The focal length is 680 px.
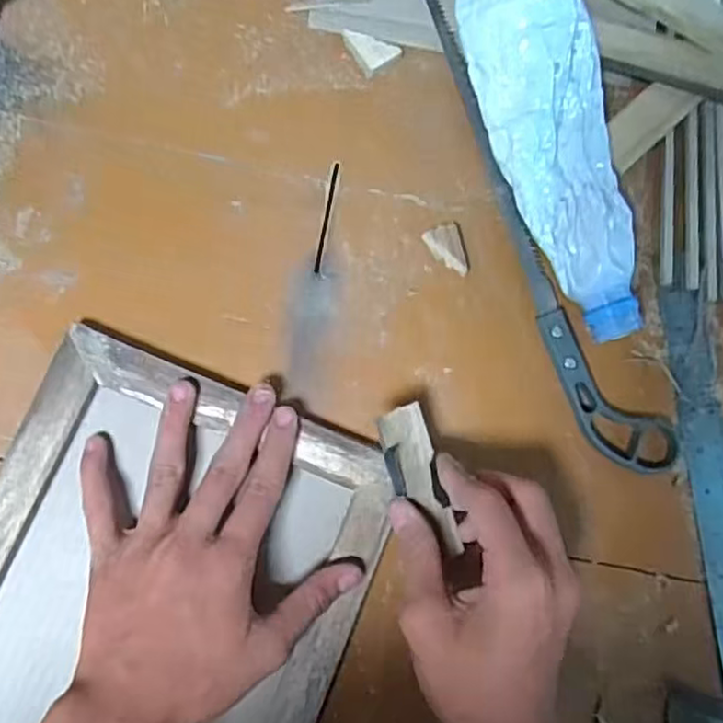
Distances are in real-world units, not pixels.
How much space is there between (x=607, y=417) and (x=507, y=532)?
0.421 ft

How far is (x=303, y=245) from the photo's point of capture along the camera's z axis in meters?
0.41

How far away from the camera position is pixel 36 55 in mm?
403

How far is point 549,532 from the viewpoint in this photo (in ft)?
1.11

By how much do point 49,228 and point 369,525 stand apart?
25.1 centimetres

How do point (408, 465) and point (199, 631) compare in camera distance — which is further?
point (408, 465)

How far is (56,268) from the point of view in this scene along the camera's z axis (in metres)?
0.39

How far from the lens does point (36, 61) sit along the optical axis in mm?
402

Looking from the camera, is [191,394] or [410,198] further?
[410,198]

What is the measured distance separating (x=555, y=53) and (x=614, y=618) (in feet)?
1.08

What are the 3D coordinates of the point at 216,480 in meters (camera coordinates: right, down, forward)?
(-0.077, 0.063, 0.363)

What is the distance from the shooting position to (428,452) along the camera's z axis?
374 millimetres

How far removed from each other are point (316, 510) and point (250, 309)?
123 mm

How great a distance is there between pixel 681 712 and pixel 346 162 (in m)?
0.38

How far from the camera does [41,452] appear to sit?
1.216 feet

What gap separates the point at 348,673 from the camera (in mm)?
389

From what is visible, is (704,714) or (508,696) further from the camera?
(704,714)

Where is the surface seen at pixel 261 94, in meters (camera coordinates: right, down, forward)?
(-0.060, -0.162, 0.414)

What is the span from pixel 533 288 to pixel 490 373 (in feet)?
0.19

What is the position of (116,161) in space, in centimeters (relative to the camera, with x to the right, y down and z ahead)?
(-14.4, -11.8, 40.1)

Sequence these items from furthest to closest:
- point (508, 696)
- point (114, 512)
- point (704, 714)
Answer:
point (704, 714)
point (114, 512)
point (508, 696)

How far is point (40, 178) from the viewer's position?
0.40 meters

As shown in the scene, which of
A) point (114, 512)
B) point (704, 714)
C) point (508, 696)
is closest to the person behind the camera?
point (508, 696)
